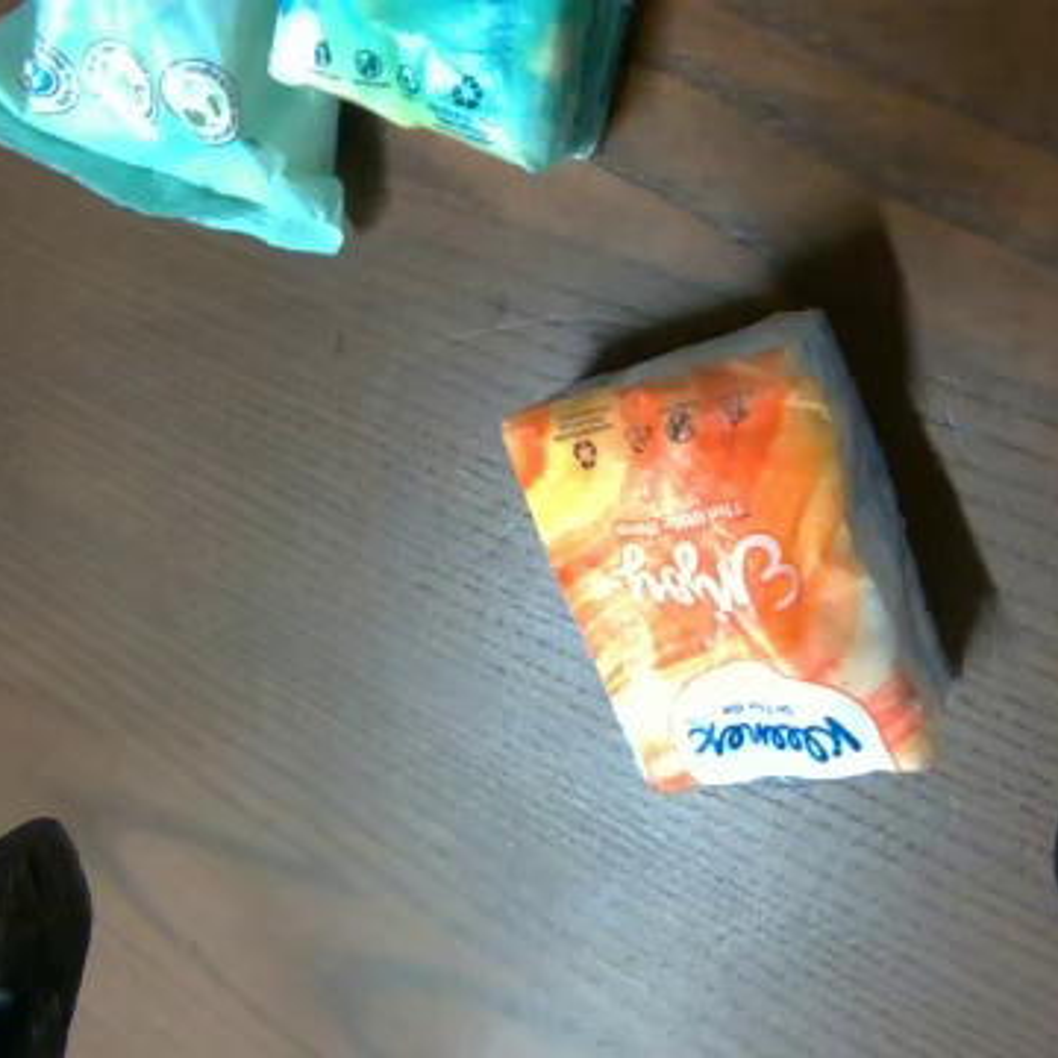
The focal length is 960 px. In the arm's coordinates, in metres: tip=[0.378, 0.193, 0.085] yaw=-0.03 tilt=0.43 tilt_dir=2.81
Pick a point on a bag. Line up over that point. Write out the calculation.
Bag: pixel (709, 498)
Where the gripper would land: (707, 633)
Error right in the picture ≈ -0.001 m
Error up in the picture ≈ 0.023 m
Picture right, in the arm's axes = (cos(yaw), sin(yaw)) = (cos(-0.03), sin(-0.03)) = (1.000, -0.030)
Picture up, in the arm's axes = (-sin(yaw), cos(yaw)) = (0.030, 1.000)
Move = error right × picture right + error up × picture up = -0.001 × (1.000, -0.030) + 0.023 × (0.030, 1.000) = (0.000, 0.023) m
Target = tip + move = (0.378, 0.193) + (0.000, 0.023) = (0.378, 0.216) m
Length of the move = √(0.000² + 0.023²) = 0.023 m
Lined up to begin with (within 0.02 m)? 0.023 ≥ 0.02, so no
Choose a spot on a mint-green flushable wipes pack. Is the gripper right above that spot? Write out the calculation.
Mint-green flushable wipes pack: pixel (116, 86)
Where the gripper would land: (707, 633)
Error right in the picture ≈ -0.105 m
Error up in the picture ≈ 0.084 m
Picture right, in the arm's axes = (cos(yaw), sin(yaw)) = (cos(-0.03), sin(-0.03)) = (1.000, -0.030)
Picture up, in the arm's axes = (-sin(yaw), cos(yaw)) = (0.030, 1.000)
Move = error right × picture right + error up × picture up = -0.105 × (1.000, -0.030) + 0.084 × (0.030, 1.000) = (-0.102, 0.087) m
Target = tip + move = (0.378, 0.193) + (-0.102, 0.087) = (0.276, 0.280) m
Length of the move = √((-0.102)² + 0.087²) = 0.134 m
Lined up (within 0.02 m)? 0.134 ≥ 0.02, so no
